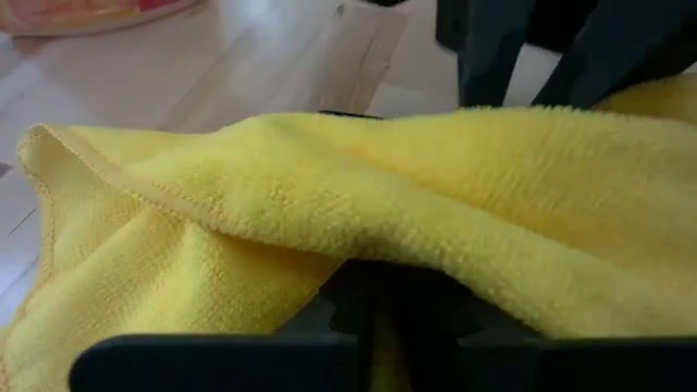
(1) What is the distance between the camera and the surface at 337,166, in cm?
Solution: 7.8 cm
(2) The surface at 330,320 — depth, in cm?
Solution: 6.1 cm
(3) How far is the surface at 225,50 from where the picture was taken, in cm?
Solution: 21.9 cm
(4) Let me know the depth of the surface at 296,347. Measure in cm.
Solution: 3.4 cm
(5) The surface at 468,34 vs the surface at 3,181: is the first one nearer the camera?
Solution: Yes
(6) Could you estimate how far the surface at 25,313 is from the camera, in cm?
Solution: 11.8 cm
